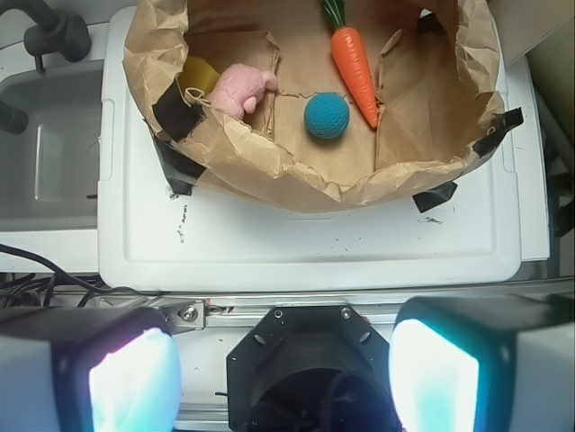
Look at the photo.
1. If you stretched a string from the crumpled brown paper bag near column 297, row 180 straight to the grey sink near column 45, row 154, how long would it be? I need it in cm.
Best guess: 30.8 cm.
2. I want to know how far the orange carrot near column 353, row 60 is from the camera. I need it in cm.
It's roughly 26.8 cm from the lens.
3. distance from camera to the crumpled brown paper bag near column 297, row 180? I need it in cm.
About 15.9 cm from the camera.
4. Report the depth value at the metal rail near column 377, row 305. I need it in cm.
Roughly 27.7 cm from the viewpoint.
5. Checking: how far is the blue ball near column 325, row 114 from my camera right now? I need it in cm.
That's 26.0 cm.
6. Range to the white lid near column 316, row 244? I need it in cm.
The depth is 28.2 cm.
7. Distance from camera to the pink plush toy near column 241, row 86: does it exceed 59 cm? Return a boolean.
false
